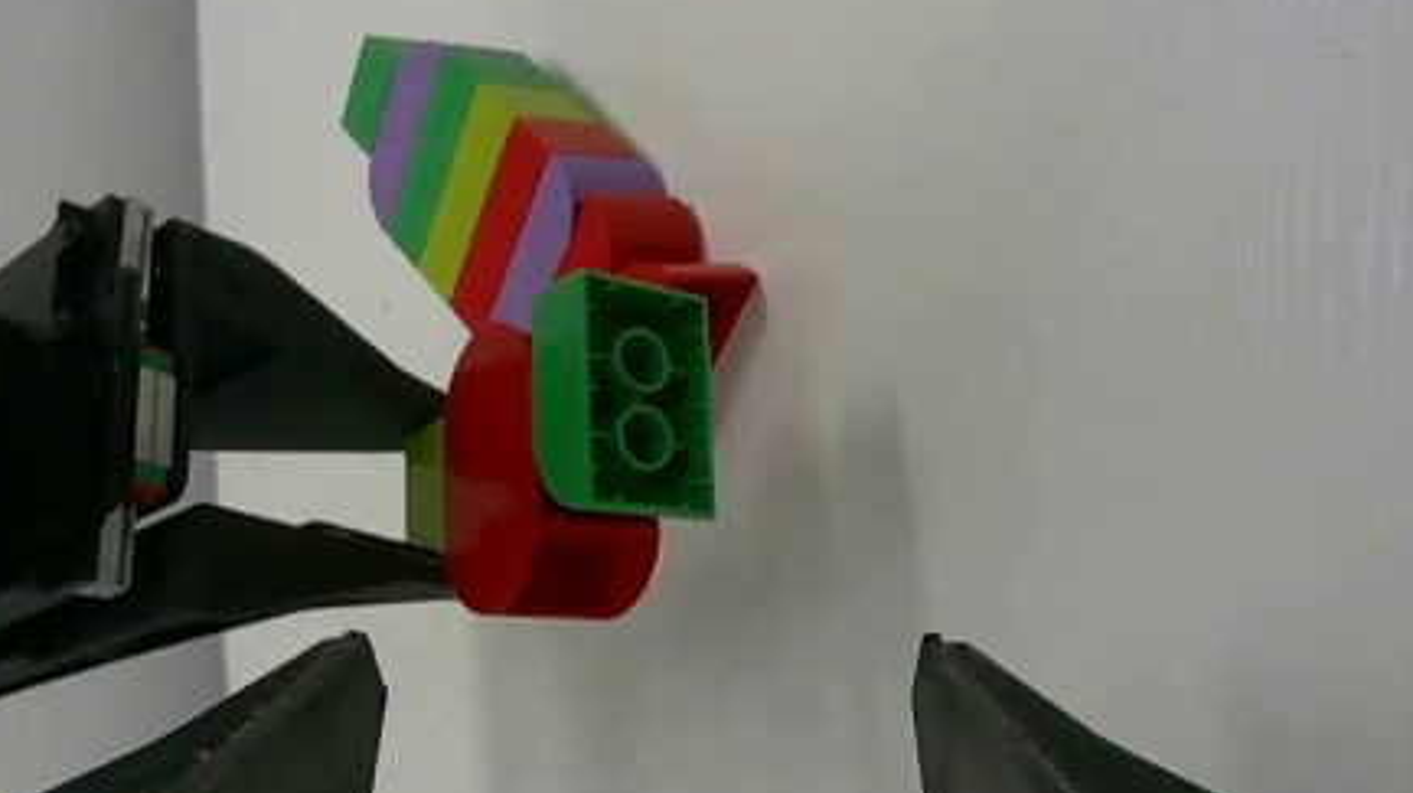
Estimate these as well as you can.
the green brick located at (628,412) to the lime-green brick located at (380,53) straight line = 7.8 inches
required jaw opening for the green brick located at (628,412) = 1.4 inches
the lime-green brick located at (380,53) or the green brick located at (628,412) farther away = the lime-green brick
